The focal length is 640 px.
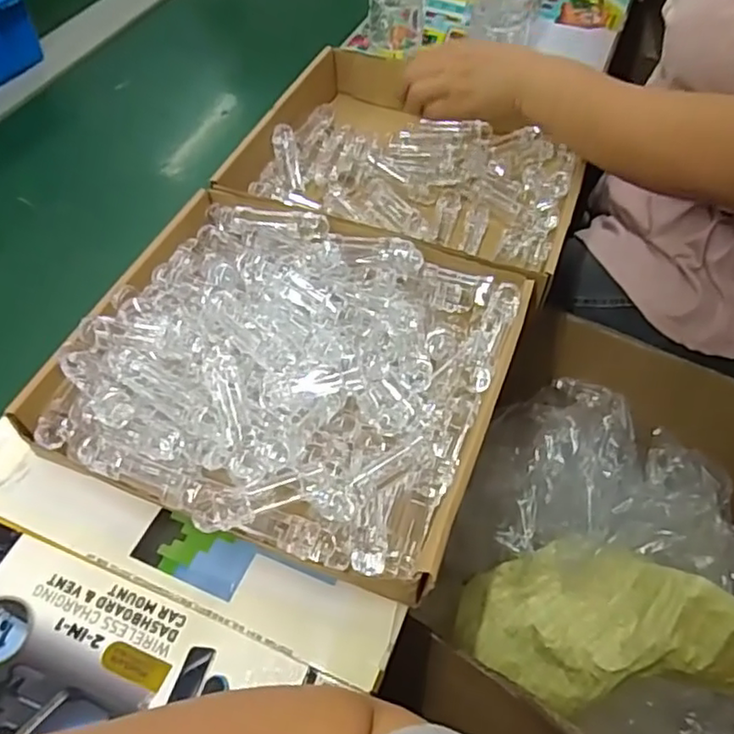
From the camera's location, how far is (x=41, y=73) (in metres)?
0.81

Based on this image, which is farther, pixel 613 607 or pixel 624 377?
pixel 624 377

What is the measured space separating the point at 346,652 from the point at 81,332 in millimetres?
287

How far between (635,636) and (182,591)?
38.4cm

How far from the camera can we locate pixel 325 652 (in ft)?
1.28

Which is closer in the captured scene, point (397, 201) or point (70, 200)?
point (397, 201)

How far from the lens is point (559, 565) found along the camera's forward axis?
24.97 inches

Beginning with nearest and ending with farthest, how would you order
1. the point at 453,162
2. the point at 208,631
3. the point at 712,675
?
1. the point at 208,631
2. the point at 712,675
3. the point at 453,162

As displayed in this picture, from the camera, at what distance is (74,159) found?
727mm

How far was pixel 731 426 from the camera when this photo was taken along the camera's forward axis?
0.68 m

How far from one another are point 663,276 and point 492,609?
428mm

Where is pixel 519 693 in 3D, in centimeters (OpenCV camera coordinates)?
(11.5, 24.7, 48.2)

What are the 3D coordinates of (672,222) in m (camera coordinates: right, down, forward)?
(0.353, -0.167, 0.735)

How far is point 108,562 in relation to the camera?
41.8 cm

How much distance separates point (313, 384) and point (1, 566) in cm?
23.8

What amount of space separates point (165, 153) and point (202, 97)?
0.355ft

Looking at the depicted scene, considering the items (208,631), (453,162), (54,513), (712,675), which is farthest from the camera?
(453,162)

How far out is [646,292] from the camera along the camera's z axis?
0.74 meters

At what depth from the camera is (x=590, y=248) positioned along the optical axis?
2.534 ft

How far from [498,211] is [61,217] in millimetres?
486

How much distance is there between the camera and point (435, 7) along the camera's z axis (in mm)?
912

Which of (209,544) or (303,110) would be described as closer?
(209,544)

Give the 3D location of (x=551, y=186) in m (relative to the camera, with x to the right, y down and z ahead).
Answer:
(0.184, -0.179, 0.634)
